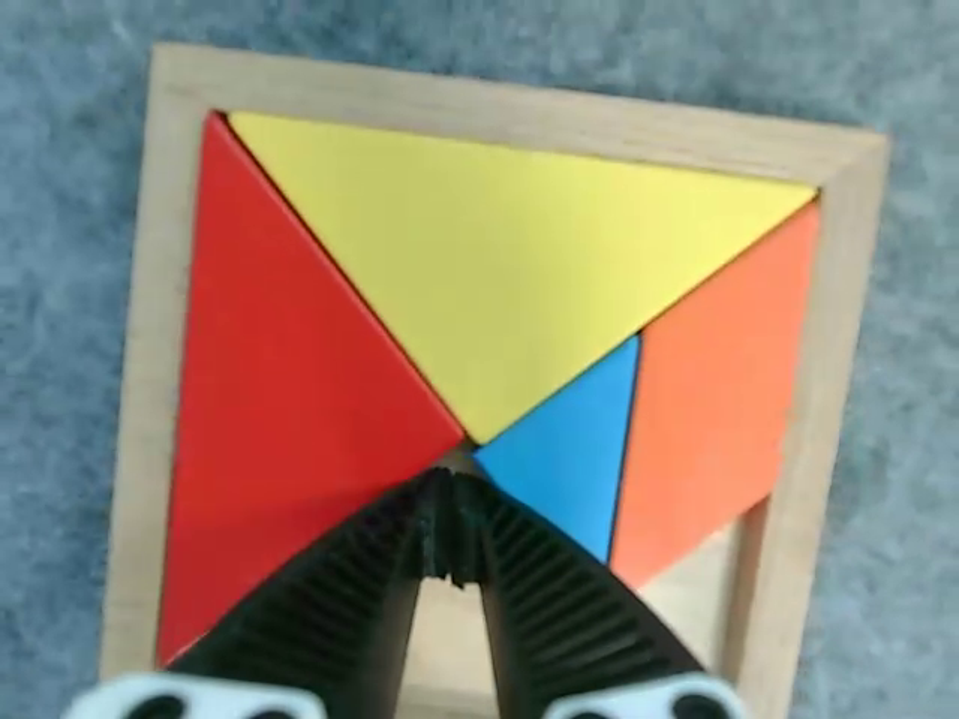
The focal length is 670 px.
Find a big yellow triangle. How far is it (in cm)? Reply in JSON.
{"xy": [511, 262], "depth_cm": 10.9}
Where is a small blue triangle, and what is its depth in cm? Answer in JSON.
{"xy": [558, 460], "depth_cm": 11.2}
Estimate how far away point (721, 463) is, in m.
0.112
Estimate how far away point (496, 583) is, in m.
0.096
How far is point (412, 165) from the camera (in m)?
0.110
